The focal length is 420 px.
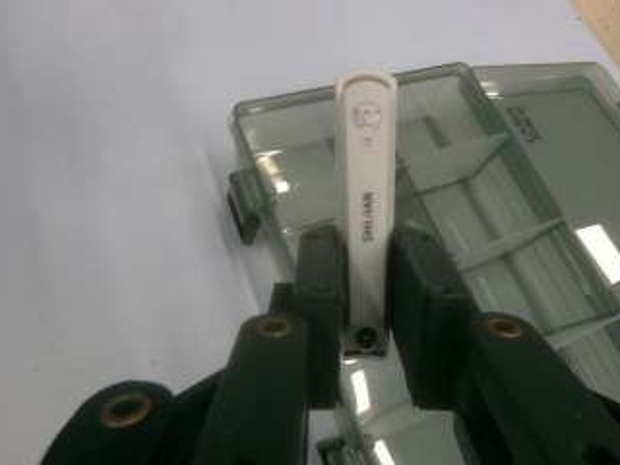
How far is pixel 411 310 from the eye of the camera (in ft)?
0.259

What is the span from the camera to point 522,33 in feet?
1.006

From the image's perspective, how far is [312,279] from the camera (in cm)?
7.9

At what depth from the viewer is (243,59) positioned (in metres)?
0.252

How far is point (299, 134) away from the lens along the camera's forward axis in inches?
8.65

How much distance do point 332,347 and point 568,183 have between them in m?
0.235

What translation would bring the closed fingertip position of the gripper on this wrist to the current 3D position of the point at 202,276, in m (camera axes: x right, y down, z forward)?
(-0.062, 0.014, 0.084)

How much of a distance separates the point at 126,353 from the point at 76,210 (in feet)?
0.237

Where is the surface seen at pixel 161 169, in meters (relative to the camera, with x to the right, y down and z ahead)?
(-0.074, -0.032, 0.214)

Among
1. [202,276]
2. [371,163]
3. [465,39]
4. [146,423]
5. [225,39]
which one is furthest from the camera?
[465,39]

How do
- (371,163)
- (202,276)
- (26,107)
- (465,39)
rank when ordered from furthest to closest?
(465,39)
(26,107)
(202,276)
(371,163)

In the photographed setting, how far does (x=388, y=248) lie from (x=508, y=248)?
0.483 feet

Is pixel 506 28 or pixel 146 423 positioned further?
pixel 506 28

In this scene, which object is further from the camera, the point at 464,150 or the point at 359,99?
the point at 464,150

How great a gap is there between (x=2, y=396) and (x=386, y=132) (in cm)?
17.6

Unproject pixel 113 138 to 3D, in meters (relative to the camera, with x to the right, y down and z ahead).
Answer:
(-0.100, -0.048, 0.217)

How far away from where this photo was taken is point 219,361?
7.16 inches

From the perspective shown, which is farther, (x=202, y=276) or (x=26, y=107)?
(x=26, y=107)

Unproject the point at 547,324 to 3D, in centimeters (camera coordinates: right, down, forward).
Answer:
(12.2, 4.7, 21.1)

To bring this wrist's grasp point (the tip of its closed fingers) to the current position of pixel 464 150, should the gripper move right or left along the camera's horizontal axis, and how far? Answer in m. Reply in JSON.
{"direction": "right", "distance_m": 0.062}

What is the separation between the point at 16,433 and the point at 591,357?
0.249 metres

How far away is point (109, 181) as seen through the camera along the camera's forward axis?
207 mm

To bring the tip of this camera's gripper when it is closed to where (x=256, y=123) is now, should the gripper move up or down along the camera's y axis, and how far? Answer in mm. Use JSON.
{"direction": "up", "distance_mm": 58}

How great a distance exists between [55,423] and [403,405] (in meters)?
0.140

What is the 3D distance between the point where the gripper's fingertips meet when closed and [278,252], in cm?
7.2

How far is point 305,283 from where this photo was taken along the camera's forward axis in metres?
0.078

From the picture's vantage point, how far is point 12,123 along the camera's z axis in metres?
0.211
